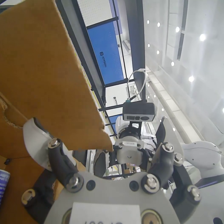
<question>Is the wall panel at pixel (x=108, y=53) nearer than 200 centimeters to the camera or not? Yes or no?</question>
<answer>No</answer>
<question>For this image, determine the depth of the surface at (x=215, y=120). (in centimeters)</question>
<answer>345.0 centimeters, roughly.</answer>
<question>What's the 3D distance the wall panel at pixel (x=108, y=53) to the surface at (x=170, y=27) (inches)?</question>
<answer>The distance is about 145.4 inches.</answer>
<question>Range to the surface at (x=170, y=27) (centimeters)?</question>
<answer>Close to 414.6 centimeters.</answer>
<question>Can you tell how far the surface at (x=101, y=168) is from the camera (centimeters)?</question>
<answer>I'd say 19.5 centimeters.</answer>
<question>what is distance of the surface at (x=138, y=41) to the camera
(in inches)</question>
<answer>Around 23.0 inches.</answer>
